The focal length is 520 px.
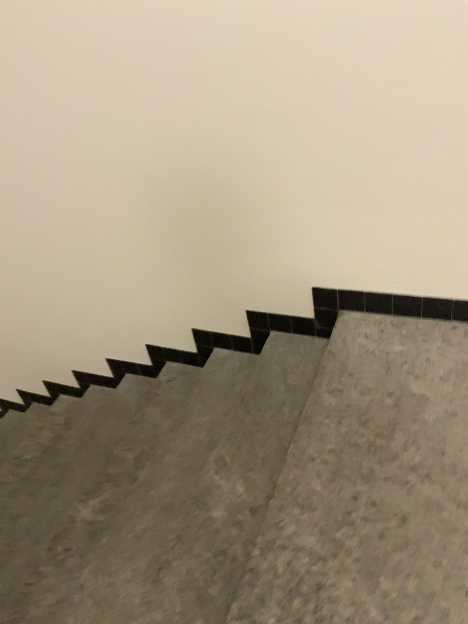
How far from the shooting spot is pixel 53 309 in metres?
2.73

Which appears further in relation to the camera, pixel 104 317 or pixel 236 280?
pixel 104 317

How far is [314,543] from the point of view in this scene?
1302mm

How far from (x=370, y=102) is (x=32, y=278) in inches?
73.4

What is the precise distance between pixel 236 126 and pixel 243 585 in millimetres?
1339

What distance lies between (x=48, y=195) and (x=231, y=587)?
5.46 ft

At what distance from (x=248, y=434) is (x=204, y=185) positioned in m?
0.90

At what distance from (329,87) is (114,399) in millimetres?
1942

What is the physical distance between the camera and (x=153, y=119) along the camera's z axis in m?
1.77

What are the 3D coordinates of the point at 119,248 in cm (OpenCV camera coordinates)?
(-49, -24, 225)

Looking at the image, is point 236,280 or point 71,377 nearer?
point 236,280

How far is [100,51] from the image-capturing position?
5.54ft

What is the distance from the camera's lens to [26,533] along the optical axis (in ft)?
7.17

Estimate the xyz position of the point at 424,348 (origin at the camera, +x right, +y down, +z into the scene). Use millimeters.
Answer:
(641, 145, 1745)

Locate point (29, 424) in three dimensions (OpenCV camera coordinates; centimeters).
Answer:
(-126, 73, 322)

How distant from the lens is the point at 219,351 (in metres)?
2.38

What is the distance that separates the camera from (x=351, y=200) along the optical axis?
5.58 ft

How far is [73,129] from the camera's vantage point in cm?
193

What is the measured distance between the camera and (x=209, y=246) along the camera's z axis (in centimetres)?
206

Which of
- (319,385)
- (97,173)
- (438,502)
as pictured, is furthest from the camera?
(97,173)

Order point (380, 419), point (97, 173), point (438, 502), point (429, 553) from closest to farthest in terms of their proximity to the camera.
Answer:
point (429, 553) → point (438, 502) → point (380, 419) → point (97, 173)

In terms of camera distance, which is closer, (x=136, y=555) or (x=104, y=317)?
(x=136, y=555)

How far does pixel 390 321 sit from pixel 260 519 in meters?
0.85
